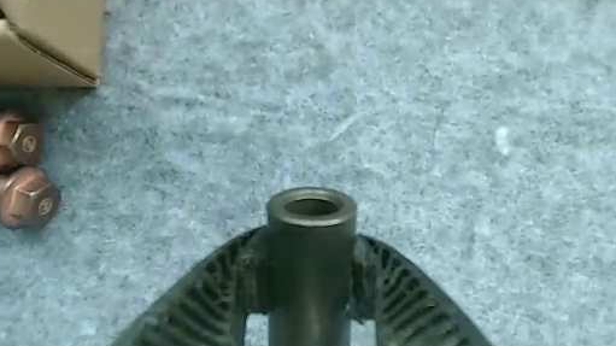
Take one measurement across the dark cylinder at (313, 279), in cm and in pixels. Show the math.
Actual size ~ 1.6 cm
Edges: (270, 279), (351, 279)
Size in the image = 351 - 270 = 81 px
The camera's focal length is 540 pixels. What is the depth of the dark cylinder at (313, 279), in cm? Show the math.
Depth = focal length * actual size / size in the image = 540 * 1.6 / 81 = 10.7 cm
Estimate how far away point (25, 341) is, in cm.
17.3
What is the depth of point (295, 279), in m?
0.104
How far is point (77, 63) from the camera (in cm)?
16.7
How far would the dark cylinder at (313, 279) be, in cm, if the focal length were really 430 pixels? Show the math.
Depth = focal length * actual size / size in the image = 430 * 1.6 / 81 = 8.5 cm
